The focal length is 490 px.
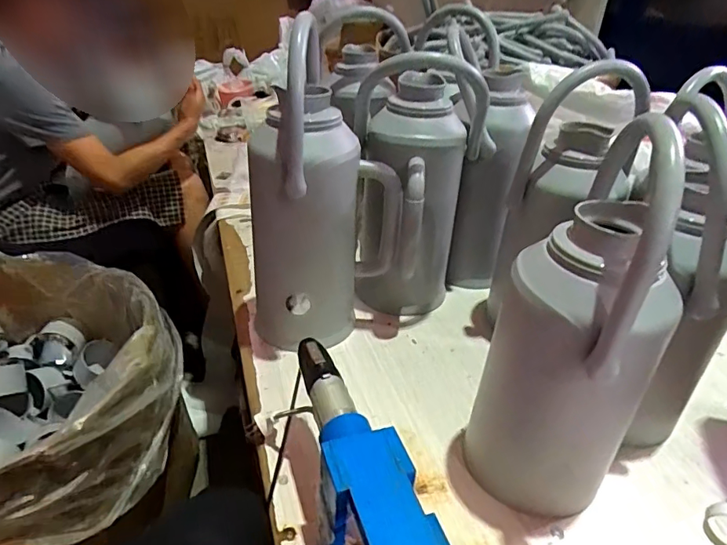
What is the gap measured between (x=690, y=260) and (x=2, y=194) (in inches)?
51.80

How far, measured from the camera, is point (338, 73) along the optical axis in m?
0.93

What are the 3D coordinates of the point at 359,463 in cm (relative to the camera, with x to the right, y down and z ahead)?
(-0.3, 16.1, 41.6)

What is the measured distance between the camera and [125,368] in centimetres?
86.0

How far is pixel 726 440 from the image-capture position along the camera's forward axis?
69.9 centimetres

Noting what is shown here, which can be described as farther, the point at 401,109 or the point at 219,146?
the point at 219,146

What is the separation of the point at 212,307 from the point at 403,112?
908 millimetres

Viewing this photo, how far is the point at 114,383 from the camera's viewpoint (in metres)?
0.85

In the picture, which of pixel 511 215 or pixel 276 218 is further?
pixel 511 215

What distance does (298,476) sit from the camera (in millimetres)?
606

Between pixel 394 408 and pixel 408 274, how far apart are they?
20.6 cm

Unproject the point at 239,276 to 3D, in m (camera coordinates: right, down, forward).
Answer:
(-0.273, 0.009, 1.088)

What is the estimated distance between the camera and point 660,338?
1.448 ft

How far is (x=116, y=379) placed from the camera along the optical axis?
33.54 inches

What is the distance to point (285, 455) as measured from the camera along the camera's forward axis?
61.3cm

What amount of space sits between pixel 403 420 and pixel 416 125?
1.389ft

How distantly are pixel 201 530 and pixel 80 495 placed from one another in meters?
0.38

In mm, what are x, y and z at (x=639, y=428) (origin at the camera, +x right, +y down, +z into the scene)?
(369, 209, 662)

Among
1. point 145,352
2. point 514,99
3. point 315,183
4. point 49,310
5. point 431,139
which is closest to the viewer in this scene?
point 315,183

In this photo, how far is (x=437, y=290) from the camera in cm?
93.9

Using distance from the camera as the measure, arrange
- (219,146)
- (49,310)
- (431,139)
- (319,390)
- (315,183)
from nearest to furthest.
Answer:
(319,390) < (315,183) < (431,139) < (49,310) < (219,146)

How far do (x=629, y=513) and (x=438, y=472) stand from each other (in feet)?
0.75

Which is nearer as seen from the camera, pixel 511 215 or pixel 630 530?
pixel 630 530
